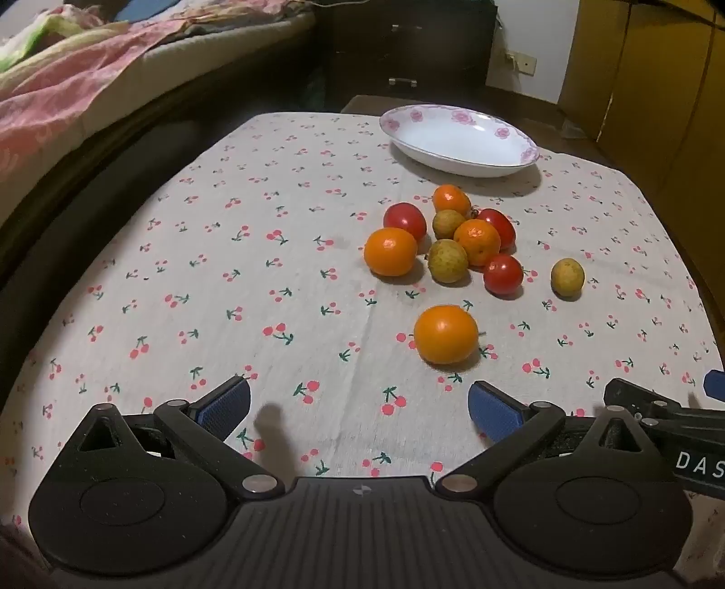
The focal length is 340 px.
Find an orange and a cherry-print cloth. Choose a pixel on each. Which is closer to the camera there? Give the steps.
Orange: at (444, 332), depth ≈ 17.4 cm
Cherry-print cloth: at (240, 271), depth ≈ 22.9 cm
Comparison: 17.4 < 22.9
Answer: orange
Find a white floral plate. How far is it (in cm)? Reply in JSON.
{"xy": [454, 140], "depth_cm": 37.8}
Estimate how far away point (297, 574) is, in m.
0.037
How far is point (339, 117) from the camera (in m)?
0.428
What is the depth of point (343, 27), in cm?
81.1
